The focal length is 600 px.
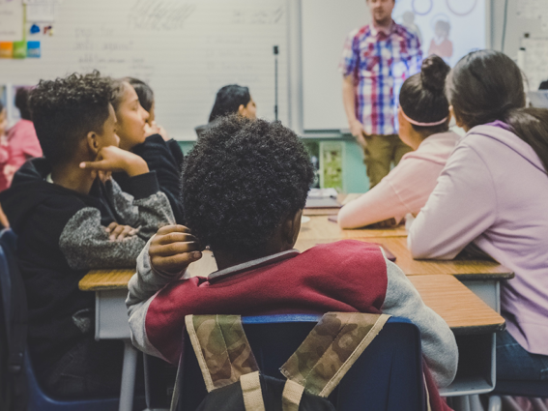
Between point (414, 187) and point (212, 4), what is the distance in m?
3.24

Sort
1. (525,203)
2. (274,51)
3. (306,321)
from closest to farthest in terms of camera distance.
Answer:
1. (306,321)
2. (525,203)
3. (274,51)

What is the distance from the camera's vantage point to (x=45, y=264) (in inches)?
57.5

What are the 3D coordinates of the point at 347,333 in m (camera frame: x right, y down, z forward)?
(0.09, 0.15, 0.70)

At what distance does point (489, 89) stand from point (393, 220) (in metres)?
0.62

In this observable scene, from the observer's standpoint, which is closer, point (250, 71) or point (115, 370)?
point (115, 370)

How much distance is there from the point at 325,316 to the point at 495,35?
4.57 metres

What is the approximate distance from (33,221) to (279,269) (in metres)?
0.89

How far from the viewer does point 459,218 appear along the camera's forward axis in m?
1.46

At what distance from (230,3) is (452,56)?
68.6 inches

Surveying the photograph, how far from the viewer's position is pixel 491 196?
1.42 m

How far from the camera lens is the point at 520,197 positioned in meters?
1.41

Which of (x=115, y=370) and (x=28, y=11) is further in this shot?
(x=28, y=11)

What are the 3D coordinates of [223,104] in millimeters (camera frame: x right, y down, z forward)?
(-230, -461, 2770)

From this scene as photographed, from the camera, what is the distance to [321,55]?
14.9ft

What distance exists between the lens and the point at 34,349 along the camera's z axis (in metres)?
1.45

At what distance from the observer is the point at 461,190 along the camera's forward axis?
1.44m

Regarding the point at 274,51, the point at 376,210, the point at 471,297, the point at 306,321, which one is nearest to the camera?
the point at 306,321

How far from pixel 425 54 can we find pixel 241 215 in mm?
4047

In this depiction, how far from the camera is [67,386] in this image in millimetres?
1432

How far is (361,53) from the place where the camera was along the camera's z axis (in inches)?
159

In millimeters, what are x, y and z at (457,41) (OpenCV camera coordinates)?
(1398, -1251, 4596)
